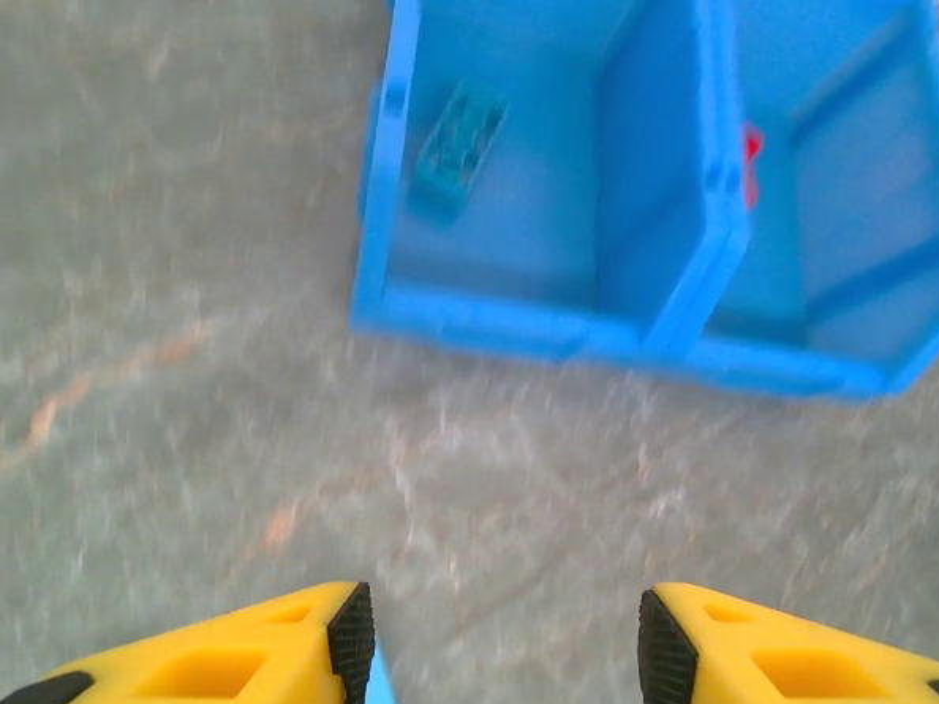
> If the gripper moves 40 cm in the direction it points, is it still short of the bin at (664, 317), or not?
No.
> How much lateral travel brings the tool tip in line with the bin at (664, 317) in centimetres? Roughly is fine. Leave out the unit. Use signs: + is right.
+7
